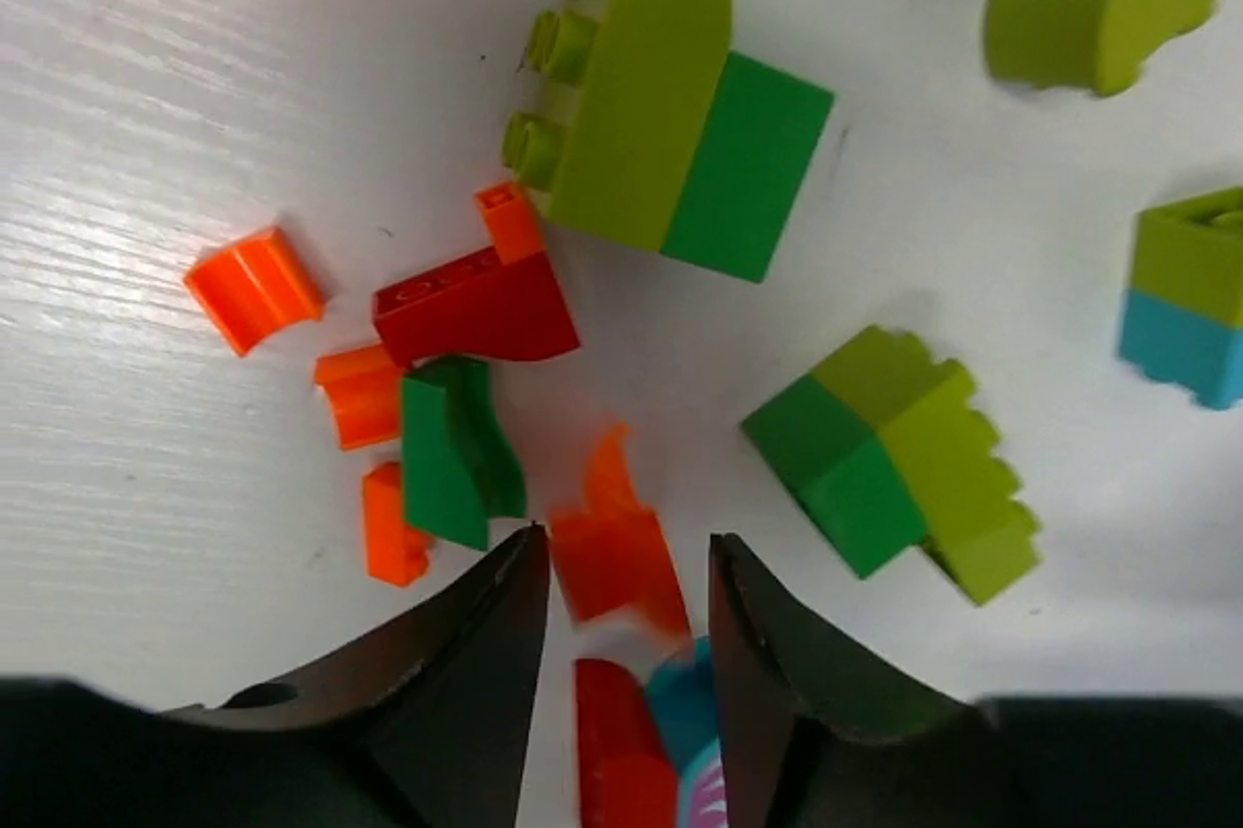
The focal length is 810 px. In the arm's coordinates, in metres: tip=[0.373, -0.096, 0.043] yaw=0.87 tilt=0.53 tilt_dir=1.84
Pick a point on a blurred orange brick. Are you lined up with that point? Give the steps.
Blurred orange brick: pixel (616, 572)
Where the gripper would land: (607, 510)
Gap right in the picture: about 0.000 m
Gap up in the picture: about -0.011 m
Picture right, in the arm's axes = (cos(yaw), sin(yaw)) = (cos(0.87), sin(0.87)) = (0.645, 0.764)
Picture up, in the arm's axes = (-sin(yaw), cos(yaw)) = (-0.764, 0.645)
Move = gap right * picture right + gap up * picture up = 0.000 * (0.645, 0.764) + (-0.011) * (-0.764, 0.645) = (0.008, -0.007) m
Target = tip + move = (0.373, -0.096) + (0.008, -0.007) = (0.381, -0.103) m
Distance to move = sqrt(0.008^2 + (-0.007)^2) = 0.011 m
Lined up (within 0.02 m)? 0.011 < 0.02, so yes
